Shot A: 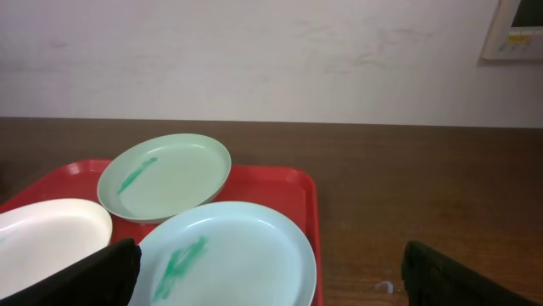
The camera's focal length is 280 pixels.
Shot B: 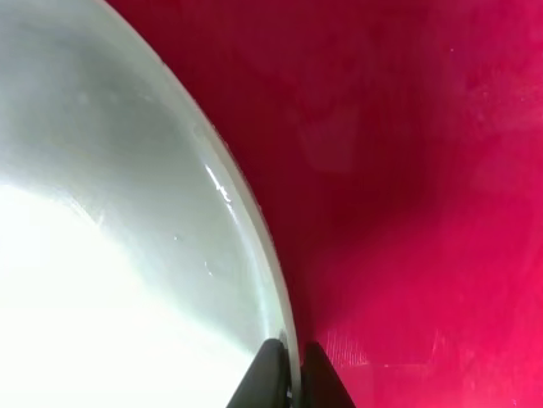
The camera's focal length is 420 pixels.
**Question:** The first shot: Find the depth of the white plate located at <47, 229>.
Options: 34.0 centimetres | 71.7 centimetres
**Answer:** 34.0 centimetres

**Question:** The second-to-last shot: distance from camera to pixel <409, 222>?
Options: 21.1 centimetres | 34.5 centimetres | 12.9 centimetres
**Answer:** 34.5 centimetres

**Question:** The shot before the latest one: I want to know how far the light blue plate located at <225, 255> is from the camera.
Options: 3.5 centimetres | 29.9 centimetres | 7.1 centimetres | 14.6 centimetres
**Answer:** 29.9 centimetres

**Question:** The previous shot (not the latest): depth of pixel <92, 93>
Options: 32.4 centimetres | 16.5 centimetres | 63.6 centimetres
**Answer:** 63.6 centimetres

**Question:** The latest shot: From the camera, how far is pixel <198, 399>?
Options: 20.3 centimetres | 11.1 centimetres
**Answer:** 11.1 centimetres

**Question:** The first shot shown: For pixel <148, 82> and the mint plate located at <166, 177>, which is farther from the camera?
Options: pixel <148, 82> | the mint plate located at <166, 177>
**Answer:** pixel <148, 82>

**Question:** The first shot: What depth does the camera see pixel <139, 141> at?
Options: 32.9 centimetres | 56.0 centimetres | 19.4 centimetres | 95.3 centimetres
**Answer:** 56.0 centimetres

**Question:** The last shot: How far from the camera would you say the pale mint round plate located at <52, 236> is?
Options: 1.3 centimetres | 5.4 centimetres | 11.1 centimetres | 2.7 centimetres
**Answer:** 11.1 centimetres

